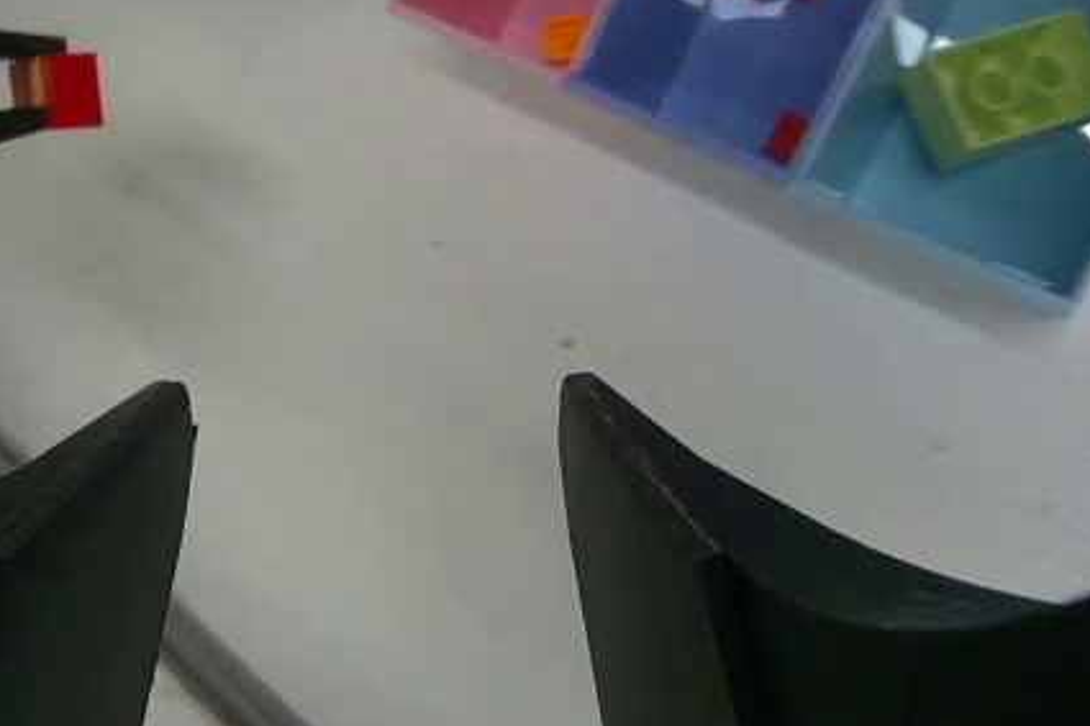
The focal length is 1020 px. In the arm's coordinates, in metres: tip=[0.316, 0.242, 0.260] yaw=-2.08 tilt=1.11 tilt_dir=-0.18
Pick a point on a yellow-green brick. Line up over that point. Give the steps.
Yellow-green brick: at (988, 93)
Going straight down, the gripper lands at: (770, 402)
Gap right in the image ≈ 0.074 m
Gap up in the image ≈ 0.089 m
Image right, in the arm's axes = (cos(yaw), sin(yaw)) = (cos(-2.08), sin(-2.08)) = (-0.487, -0.873)
Image up, in the arm's axes = (-sin(yaw), cos(yaw)) = (0.873, -0.487)
Move = gap right · image right + gap up · image up = 0.074 · (-0.487, -0.873) + 0.089 · (0.873, -0.487) = (0.042, -0.108) m
Goal = tip + move = (0.316, 0.242) + (0.042, -0.108) = (0.358, 0.134) m
Length of the move = √(0.042² + (-0.108)²) = 0.116 m
Lined up to begin with (within 0.02 m)? 0.116 ≥ 0.02, so no
